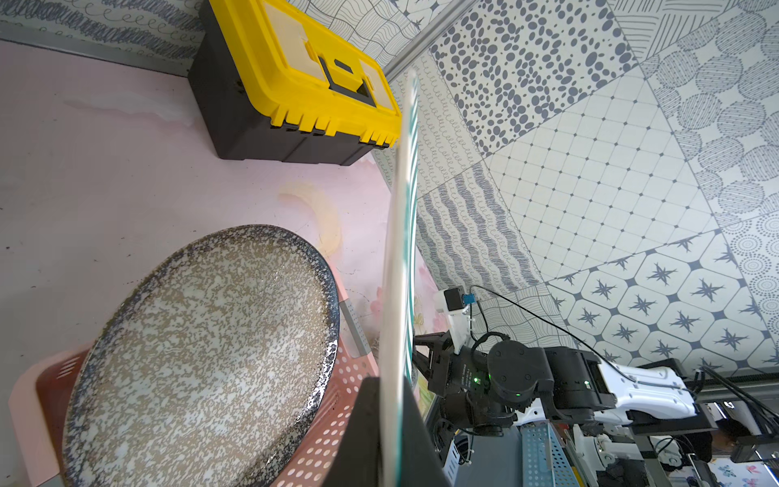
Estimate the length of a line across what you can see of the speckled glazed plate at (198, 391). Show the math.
Actual size ≈ 26.3 cm
Edges: (89, 354), (335, 357)
Size in the image = √((335 − 89)² + (357 − 354)²) = 246 px
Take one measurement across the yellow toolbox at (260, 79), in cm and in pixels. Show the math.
Actual size ≈ 35.5 cm
Edges: (188, 76), (388, 86)
Size in the image = √((388 − 188)² + (86 − 76)²) = 200 px
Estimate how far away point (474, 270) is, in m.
0.82
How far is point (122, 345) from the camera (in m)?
0.20
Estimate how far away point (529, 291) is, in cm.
76.1
